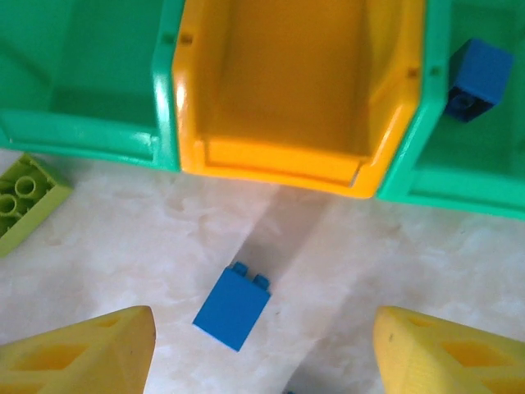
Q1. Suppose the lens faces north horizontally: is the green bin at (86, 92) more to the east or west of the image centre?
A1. west

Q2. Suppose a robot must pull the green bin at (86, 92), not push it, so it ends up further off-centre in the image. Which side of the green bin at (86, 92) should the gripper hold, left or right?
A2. left

